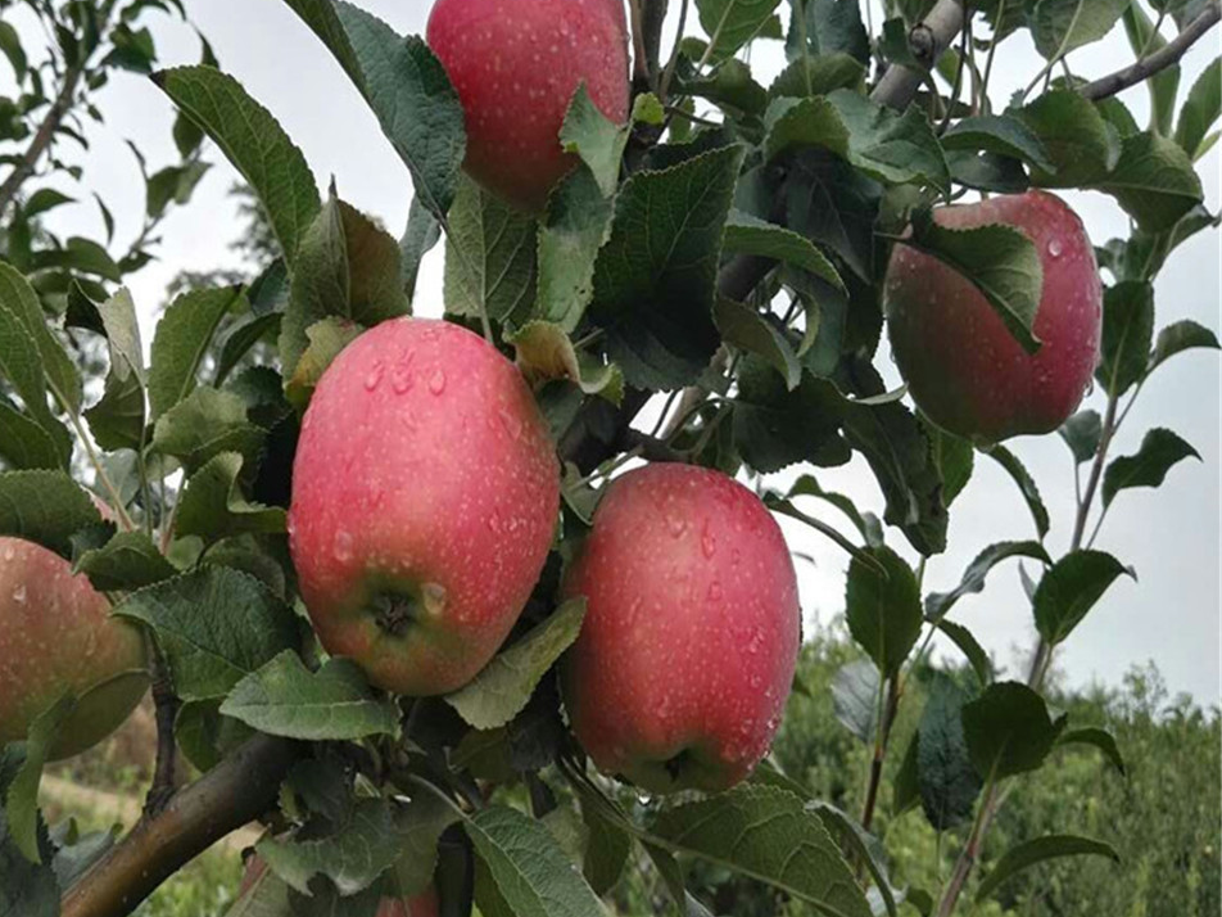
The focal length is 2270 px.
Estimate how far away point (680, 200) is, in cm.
53.6
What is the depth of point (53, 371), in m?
0.63
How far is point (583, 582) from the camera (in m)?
0.58
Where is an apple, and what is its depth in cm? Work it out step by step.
Location: (421, 502)
Opposite edges: (412, 694), (429, 323)
Apparent size = sqrt((429 - 412)**2 + (694 - 323)**2) = 371 px
Actual size ~ 8.8 cm
Distance = focal length * actual size / apparent size = 2270 * 8.8 / 371 = 53.8 cm
